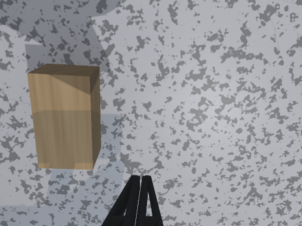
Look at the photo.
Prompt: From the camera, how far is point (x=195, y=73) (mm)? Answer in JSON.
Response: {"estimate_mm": 195}

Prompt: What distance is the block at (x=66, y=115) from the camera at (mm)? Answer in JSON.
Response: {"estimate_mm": 174}

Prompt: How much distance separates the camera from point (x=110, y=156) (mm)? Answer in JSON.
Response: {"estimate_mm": 223}

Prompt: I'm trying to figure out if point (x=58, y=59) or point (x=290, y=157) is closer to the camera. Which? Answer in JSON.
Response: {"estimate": "point (x=58, y=59)"}

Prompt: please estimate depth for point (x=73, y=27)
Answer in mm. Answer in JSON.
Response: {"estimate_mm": 184}

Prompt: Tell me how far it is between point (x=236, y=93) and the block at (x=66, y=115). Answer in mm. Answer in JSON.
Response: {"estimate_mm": 127}

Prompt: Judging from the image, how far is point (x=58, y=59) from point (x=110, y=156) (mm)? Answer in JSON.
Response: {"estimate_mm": 88}

